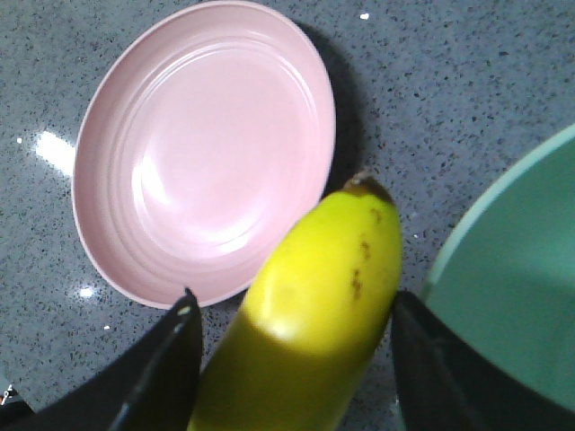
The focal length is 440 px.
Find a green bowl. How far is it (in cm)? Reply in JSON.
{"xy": [499, 286], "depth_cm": 15.7}
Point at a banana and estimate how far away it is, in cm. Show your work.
Location: (286, 367)
Edges: (249, 288), (373, 354)
Apparent span = √((373 - 249)² + (354 - 288)²) = 140 px
Physical span ≈ 3.3 cm
Depth = focal length · physical span / apparent span = 440 · 3.3 / 140 = 10.4 cm
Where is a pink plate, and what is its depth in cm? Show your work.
Location: (204, 152)
Edges: (101, 272), (299, 30)
Apparent span = √((299 - 101)² + (272 - 30)²) = 313 px
Physical span ≈ 19.3 cm
Depth = focal length · physical span / apparent span = 440 · 19.3 / 313 = 27.1 cm
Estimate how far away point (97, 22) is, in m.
0.38
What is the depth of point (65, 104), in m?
0.37
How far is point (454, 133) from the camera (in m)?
0.23
